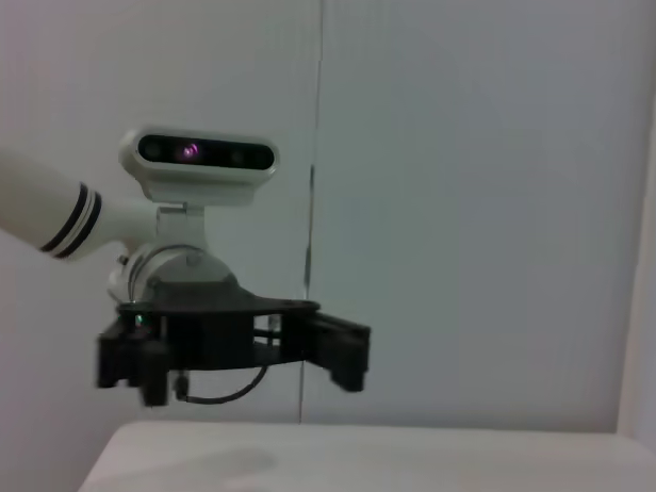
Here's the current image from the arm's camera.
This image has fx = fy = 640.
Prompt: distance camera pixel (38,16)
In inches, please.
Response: 26.8

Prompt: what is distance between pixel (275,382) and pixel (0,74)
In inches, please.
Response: 17.5

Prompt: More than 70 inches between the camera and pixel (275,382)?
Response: no

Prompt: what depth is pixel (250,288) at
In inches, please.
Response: 28.7

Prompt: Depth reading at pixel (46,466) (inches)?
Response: 28.8

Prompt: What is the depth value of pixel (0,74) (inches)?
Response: 26.9

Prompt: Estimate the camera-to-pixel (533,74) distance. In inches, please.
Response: 28.9

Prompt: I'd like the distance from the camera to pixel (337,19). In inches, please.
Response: 27.8

